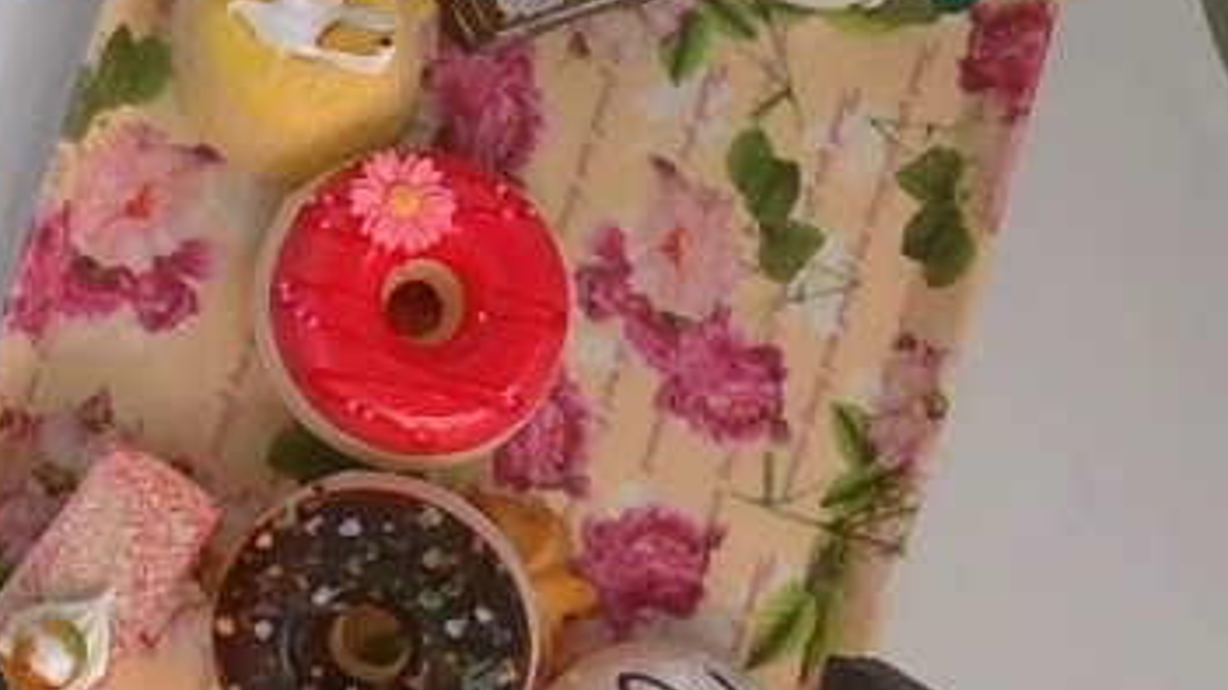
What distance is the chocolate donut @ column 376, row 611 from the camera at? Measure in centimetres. 31.6 centimetres
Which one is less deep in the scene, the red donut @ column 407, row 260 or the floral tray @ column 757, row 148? The red donut
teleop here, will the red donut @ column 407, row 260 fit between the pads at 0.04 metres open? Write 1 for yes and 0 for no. 0
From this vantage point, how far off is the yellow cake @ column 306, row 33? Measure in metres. 0.303 metres
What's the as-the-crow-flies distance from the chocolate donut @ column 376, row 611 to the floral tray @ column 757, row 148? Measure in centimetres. 14.8 centimetres
